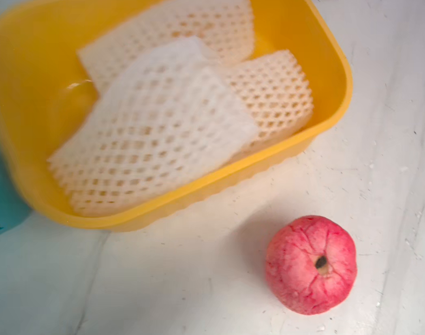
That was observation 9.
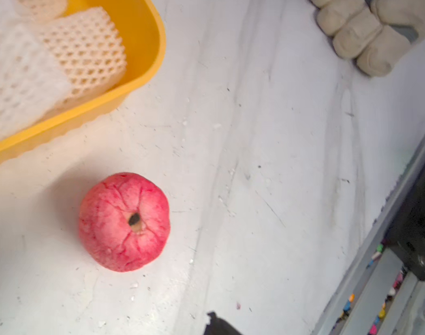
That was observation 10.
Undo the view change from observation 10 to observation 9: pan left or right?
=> right
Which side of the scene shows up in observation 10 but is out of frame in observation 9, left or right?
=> right
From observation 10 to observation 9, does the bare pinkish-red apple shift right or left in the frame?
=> right
